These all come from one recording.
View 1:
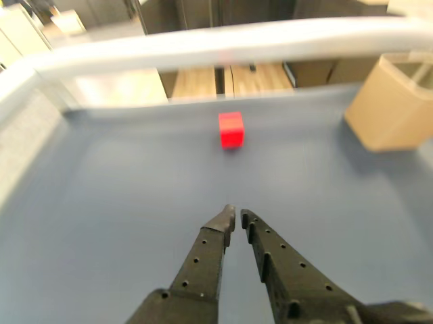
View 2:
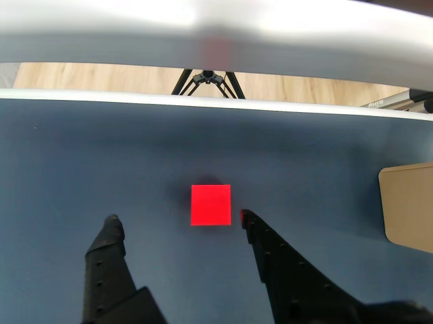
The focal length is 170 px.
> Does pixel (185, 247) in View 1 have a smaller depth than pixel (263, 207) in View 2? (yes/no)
no
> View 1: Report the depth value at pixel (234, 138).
37 cm
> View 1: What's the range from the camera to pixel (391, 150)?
34 cm
